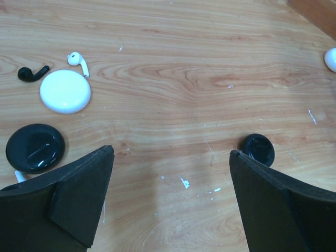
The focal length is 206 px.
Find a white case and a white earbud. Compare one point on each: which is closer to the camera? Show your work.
White case: pixel (65, 92), depth ≈ 21.4 cm
White earbud: pixel (77, 60), depth ≈ 24.0 cm
Depths: 21.4 < 24.0
Closer: white case
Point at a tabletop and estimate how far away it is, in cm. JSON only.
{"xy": [210, 47], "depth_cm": 31.8}
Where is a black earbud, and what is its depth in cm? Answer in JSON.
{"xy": [30, 73], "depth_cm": 21.8}
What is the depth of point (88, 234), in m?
0.110
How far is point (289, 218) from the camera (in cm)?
7.3
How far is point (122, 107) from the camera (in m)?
0.247
